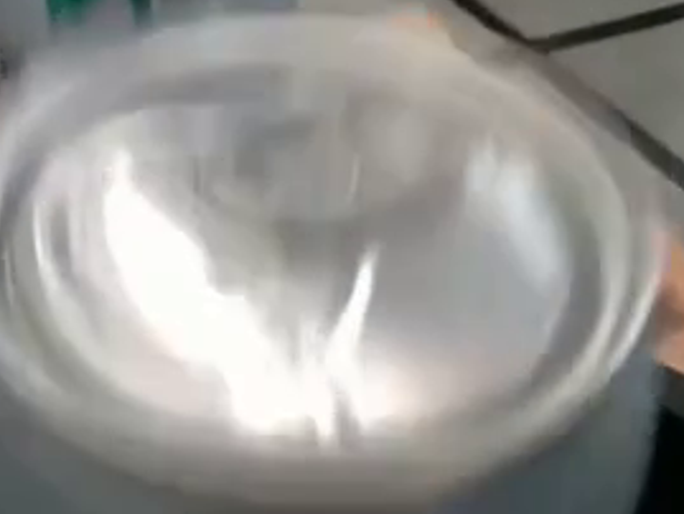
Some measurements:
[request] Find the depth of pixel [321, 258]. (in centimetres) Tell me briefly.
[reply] Along the camera's viewing axis, pixel [321, 258] is 7.0 centimetres out.
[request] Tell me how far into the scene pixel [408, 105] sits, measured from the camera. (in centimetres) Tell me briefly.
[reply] The depth of pixel [408, 105] is 8.0 centimetres.
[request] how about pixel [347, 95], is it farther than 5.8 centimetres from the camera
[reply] Yes
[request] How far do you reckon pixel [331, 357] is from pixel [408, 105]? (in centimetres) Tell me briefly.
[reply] As the crow flies, pixel [331, 357] to pixel [408, 105] is 2.8 centimetres.
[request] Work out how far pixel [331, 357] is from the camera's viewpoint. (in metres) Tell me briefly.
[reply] The distance between the lens and pixel [331, 357] is 0.065 metres.
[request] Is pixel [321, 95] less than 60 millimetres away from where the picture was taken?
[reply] No
